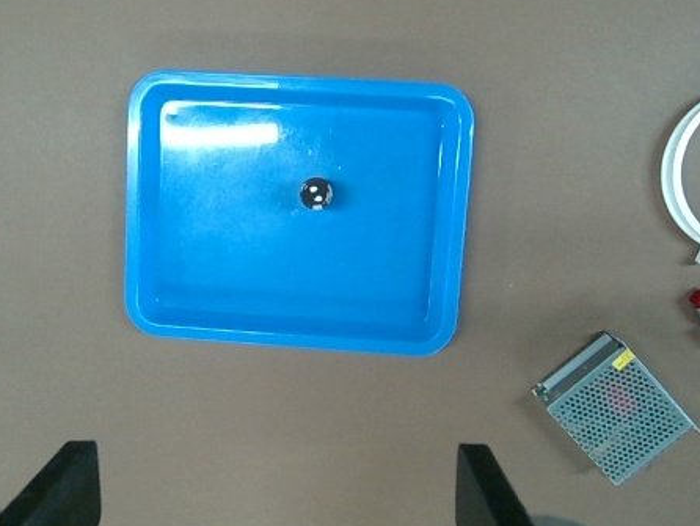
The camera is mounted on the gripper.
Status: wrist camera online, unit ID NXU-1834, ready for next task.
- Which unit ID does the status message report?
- Unit ID NXU-1834
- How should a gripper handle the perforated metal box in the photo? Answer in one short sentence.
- Grip it firmly by its solid outer sides and avoid poking anything into its holes.
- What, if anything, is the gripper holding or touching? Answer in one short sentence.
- The gripper is not holding or touching anything.
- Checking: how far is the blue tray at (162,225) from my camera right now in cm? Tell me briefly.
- Close to 62.1 cm.
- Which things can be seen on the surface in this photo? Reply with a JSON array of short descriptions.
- ["blue tray", "small black ball-like object with white spots", "perforated metal box", "white curved object", "small red object"]
